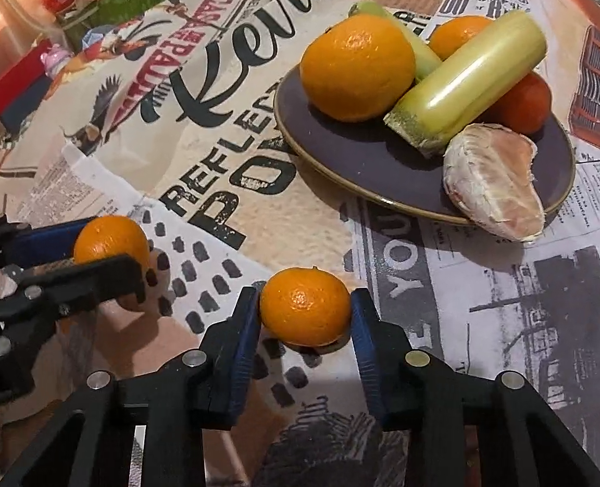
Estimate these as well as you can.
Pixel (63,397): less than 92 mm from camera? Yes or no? no
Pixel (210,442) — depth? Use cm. It's roughly 10.7 cm from the lens.
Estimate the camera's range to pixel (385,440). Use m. Close to 0.100 m.
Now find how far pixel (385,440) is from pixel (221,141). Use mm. About 194 mm apart.
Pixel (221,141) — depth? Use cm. Looks like 20.3 cm.
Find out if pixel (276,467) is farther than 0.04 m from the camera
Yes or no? yes
